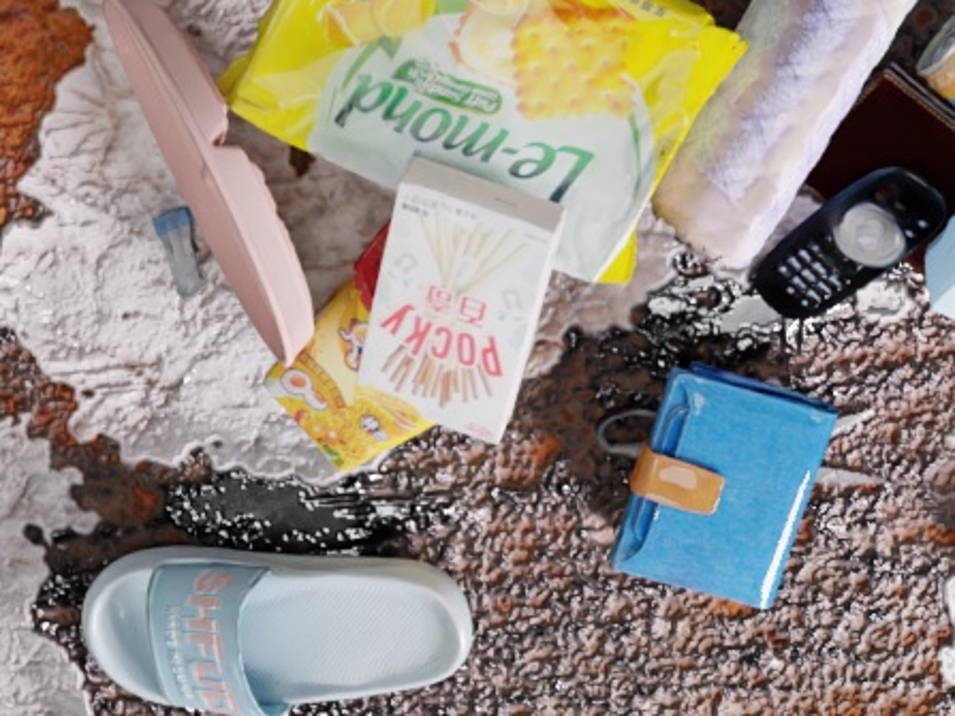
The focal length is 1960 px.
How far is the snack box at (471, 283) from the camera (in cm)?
102.8
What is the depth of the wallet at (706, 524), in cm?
116.2
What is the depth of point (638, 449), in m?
1.179
